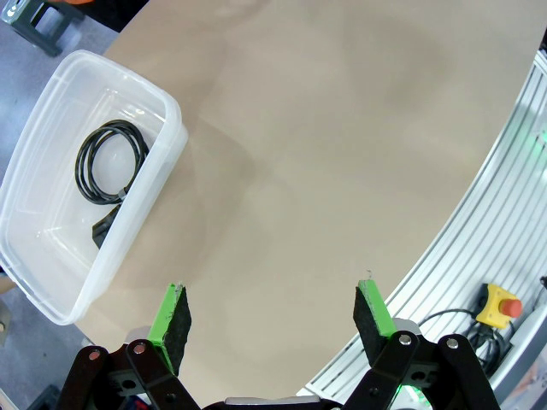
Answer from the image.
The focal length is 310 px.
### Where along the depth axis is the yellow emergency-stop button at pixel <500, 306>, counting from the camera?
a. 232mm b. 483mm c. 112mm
b. 483mm

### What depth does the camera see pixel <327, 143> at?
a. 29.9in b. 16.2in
b. 16.2in

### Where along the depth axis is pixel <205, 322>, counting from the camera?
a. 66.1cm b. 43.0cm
b. 43.0cm

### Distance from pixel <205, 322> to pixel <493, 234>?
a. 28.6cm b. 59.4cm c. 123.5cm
b. 59.4cm

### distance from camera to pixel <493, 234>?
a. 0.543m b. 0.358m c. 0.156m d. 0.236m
a. 0.543m

